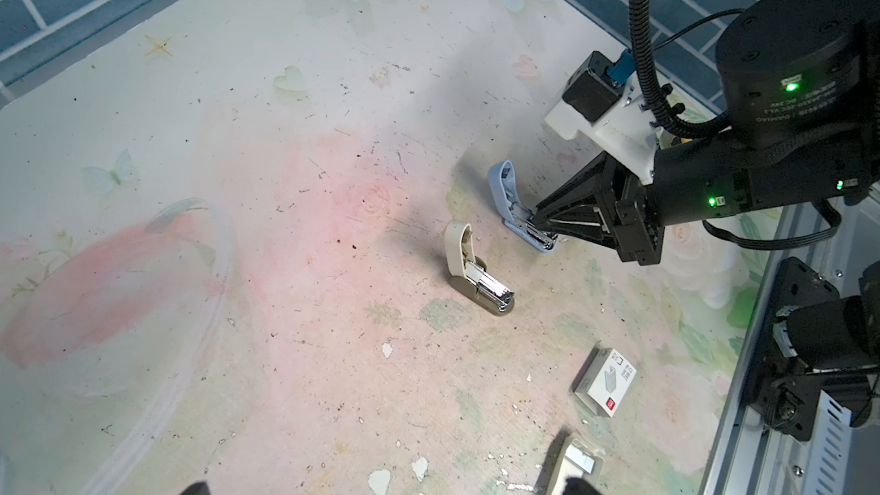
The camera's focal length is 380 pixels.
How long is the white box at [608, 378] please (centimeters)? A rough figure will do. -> I make the white box at [608, 378] about 6 centimeters.
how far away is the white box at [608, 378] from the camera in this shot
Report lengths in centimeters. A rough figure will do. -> Roughly 35 centimeters.
